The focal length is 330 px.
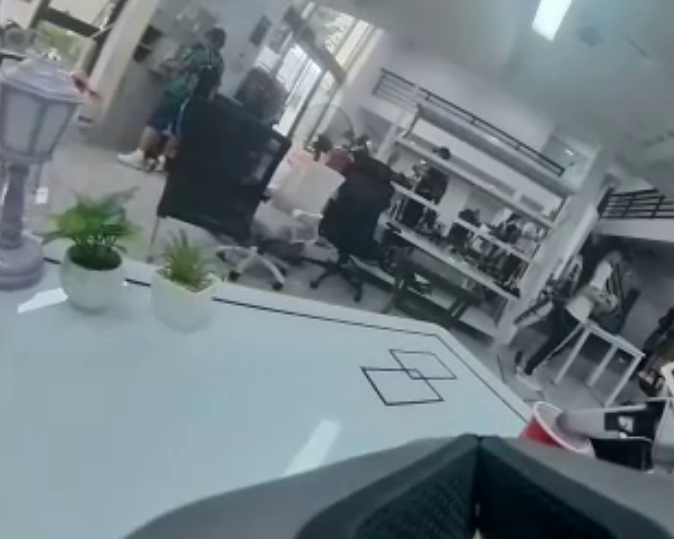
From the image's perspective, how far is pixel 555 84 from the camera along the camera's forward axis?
2.704 metres

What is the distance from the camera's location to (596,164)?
2724 millimetres

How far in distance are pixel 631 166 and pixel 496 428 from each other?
4022mm

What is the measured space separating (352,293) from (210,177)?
157.9cm

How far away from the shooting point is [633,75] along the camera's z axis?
175.8 centimetres

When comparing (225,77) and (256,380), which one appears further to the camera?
(225,77)

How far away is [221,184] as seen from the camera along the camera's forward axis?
1.654 m

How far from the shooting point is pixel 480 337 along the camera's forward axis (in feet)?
10.572

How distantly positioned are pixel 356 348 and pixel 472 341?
293.4 cm

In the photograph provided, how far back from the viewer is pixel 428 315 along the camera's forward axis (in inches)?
84.44

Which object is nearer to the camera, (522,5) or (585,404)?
(522,5)

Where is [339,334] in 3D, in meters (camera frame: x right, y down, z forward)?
(0.001, 0.089, 0.462)

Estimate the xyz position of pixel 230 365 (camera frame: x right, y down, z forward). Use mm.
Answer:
(-104, 88, 324)

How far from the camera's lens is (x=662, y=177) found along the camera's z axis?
2.447 metres

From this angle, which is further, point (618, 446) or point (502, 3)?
point (502, 3)

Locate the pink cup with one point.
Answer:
(552,430)

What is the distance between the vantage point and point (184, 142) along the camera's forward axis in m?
1.531

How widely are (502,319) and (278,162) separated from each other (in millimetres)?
2840
